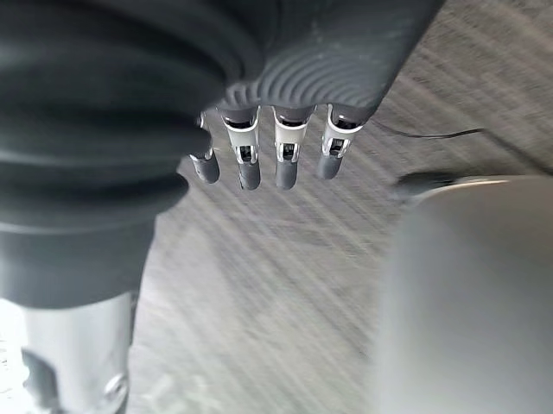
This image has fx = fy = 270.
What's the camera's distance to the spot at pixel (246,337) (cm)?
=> 87.9 cm
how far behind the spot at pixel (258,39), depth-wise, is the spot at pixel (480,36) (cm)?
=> 41.0 cm
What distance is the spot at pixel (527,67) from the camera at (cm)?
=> 46.3 cm
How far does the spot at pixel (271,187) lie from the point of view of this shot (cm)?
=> 71.0 cm
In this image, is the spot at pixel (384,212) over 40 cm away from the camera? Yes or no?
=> yes
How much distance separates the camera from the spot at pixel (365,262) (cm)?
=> 65.9 cm
